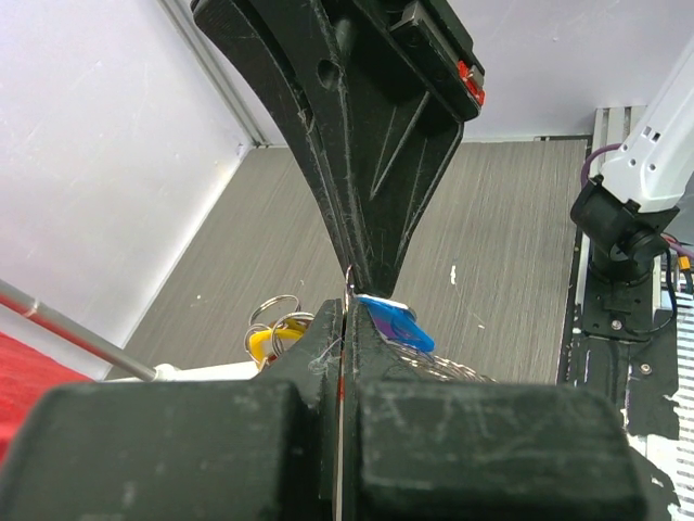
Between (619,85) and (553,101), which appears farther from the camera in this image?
(553,101)

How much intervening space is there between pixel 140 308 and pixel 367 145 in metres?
0.78

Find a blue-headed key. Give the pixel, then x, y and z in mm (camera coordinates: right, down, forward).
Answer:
(398, 321), at (19, 22, 157)

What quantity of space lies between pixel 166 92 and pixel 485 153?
612mm

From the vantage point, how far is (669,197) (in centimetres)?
39.9

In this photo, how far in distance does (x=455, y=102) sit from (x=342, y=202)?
6.2 centimetres

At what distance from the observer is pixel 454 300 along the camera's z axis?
590mm

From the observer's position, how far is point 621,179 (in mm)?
416

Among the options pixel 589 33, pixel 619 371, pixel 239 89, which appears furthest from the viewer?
pixel 239 89

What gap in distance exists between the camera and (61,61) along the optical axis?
25.76 inches

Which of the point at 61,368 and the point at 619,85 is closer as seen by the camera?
the point at 61,368

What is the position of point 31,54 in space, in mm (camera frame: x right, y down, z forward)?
(-465, -306, 620)

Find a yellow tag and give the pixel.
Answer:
(272, 331)

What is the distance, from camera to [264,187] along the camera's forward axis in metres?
0.90

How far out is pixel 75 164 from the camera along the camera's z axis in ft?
2.26

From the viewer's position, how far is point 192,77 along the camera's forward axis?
864mm

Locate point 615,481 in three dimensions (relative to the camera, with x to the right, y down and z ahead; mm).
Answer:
(20, 16, 31)

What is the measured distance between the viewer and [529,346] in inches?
20.36

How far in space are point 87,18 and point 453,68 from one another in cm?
76.9
